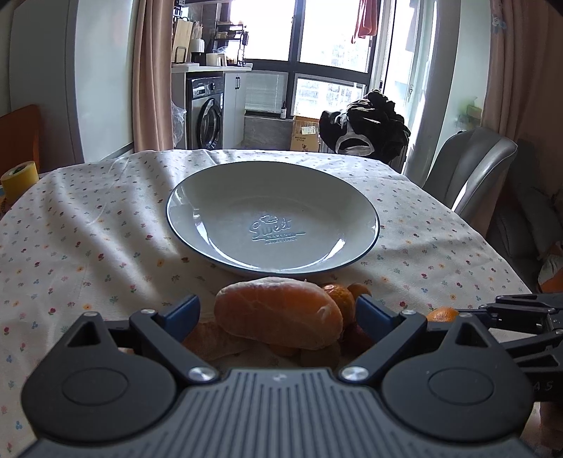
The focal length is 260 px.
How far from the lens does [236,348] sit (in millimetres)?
156

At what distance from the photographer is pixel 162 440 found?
36 mm

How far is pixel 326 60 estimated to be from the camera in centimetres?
222.6

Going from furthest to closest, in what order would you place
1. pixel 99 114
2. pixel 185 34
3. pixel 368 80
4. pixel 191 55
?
pixel 368 80 → pixel 191 55 → pixel 185 34 → pixel 99 114

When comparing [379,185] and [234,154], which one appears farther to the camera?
[234,154]

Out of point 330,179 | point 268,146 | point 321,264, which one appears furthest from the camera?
point 268,146

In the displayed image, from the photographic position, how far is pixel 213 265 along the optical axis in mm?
219

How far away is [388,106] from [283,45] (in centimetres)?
186.5

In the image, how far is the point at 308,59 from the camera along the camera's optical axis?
7.408ft

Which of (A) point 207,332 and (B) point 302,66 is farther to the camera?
(B) point 302,66

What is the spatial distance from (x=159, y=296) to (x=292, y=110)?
2786mm

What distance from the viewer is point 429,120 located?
1037mm

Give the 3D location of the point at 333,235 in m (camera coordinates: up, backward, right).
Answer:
(0.000, -0.269, 0.057)

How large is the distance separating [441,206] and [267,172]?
301mm

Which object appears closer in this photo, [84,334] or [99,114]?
[84,334]

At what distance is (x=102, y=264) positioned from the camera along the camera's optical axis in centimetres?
19.8

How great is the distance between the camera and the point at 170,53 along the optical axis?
94.0cm

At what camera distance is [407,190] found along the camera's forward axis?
16.34 inches

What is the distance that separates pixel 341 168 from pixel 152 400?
0.46m

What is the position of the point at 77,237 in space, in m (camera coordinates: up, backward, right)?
(-0.003, -0.220, -0.215)

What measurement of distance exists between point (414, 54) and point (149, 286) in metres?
1.72

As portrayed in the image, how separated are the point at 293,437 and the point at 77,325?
0.08 metres

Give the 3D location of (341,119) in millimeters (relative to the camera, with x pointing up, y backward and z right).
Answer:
(548, -1138, 302)
